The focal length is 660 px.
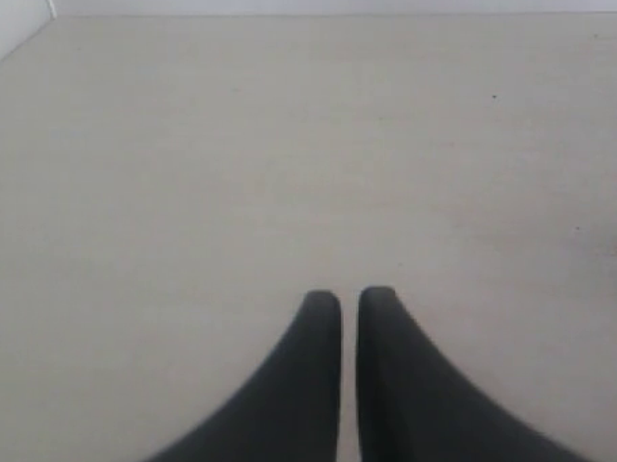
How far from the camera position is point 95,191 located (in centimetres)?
45.3

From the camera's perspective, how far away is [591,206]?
0.386m

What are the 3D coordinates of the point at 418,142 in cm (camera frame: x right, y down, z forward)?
(7.7, -6.2, 45.9)

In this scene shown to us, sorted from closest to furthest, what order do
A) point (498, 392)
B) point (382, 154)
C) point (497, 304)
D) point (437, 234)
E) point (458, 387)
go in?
1. point (458, 387)
2. point (498, 392)
3. point (497, 304)
4. point (437, 234)
5. point (382, 154)

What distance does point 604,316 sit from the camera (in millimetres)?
322

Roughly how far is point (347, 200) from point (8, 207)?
0.221m

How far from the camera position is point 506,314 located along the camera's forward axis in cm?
33.0

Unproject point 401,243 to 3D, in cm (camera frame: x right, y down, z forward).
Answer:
(5.3, 0.7, 37.9)

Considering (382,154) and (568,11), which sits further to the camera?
(568,11)

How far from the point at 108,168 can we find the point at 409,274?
235 millimetres

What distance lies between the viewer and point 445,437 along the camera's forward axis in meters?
0.070

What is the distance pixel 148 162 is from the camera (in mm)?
475

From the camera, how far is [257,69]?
578mm

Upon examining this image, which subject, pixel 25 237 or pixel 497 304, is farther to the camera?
pixel 25 237

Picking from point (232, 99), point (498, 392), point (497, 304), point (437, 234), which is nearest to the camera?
point (498, 392)

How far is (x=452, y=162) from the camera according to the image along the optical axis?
1.429ft

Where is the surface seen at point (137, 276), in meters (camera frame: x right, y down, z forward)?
(-0.095, 0.025, 0.384)

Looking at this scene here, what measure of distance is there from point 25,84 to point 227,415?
58.8 centimetres

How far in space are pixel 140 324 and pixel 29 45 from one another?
0.431m

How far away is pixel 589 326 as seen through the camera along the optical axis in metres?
0.319

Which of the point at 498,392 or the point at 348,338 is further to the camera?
the point at 498,392

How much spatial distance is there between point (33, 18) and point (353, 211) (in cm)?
46.2

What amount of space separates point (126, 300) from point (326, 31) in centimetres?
36.3
